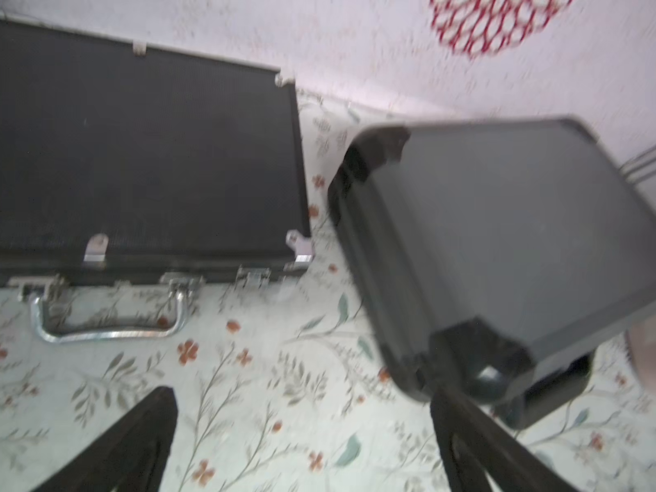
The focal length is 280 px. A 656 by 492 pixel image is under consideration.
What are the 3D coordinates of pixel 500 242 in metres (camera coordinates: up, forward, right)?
(0.002, 0.214, 0.128)

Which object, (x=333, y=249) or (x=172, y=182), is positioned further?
(x=333, y=249)

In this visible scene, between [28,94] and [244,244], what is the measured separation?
199 mm

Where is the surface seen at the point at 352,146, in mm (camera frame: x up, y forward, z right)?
(80, 238, 20)

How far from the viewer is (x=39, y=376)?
179 mm

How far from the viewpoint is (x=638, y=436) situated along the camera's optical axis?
30.4 cm

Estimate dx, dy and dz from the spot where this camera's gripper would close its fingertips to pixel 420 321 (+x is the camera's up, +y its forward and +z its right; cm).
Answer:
(0.0, 10.4, 7.1)

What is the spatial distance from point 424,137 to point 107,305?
289mm

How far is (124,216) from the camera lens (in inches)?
7.19

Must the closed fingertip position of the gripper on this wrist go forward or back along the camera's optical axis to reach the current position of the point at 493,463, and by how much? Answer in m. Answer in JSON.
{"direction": "back", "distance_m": 0.025}

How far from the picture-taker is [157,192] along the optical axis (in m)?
0.196

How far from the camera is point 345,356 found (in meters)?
0.246

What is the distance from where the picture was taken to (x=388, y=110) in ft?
1.380

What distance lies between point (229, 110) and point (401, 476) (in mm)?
322

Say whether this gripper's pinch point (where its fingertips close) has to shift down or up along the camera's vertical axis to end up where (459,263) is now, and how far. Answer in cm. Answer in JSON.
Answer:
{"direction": "up", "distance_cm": 3.9}

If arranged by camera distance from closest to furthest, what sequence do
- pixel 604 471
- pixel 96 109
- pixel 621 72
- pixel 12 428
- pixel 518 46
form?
pixel 12 428
pixel 96 109
pixel 604 471
pixel 518 46
pixel 621 72

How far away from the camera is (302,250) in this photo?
0.701ft

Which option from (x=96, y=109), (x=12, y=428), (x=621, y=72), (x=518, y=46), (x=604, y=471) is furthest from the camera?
(x=621, y=72)

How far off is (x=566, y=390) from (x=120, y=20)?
0.603m

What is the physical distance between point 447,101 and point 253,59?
11.37 inches

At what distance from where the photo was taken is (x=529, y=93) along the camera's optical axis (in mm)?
423

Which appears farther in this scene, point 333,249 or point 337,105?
point 337,105

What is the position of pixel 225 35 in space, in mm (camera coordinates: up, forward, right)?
(247, 334, -129)

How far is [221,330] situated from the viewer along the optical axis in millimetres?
225

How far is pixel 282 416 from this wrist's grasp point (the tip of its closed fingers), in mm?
143

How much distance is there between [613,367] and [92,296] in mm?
527
